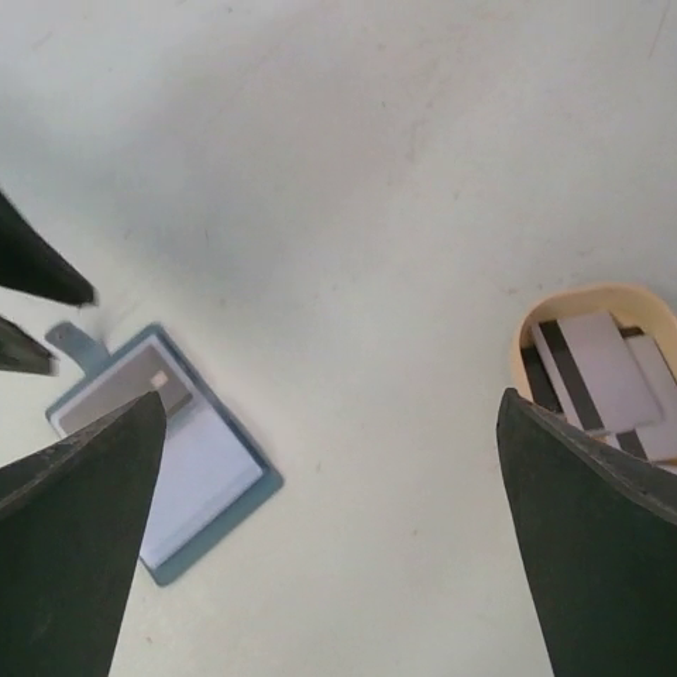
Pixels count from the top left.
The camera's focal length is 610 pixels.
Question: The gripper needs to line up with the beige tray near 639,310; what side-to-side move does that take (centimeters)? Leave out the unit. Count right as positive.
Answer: 20.0

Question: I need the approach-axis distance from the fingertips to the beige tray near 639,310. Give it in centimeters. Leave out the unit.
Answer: 18.1

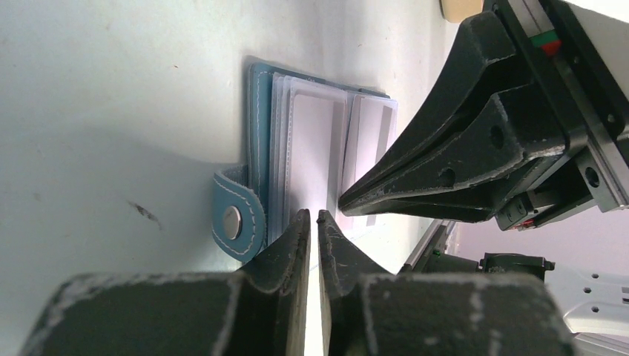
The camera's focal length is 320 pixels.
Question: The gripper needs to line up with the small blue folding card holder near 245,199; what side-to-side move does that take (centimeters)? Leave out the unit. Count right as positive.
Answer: -2.3

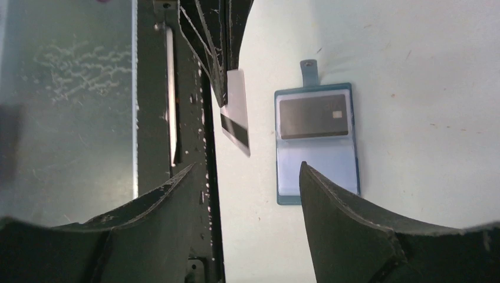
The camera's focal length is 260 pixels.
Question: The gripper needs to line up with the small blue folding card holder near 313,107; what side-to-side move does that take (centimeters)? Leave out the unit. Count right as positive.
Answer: 8.2

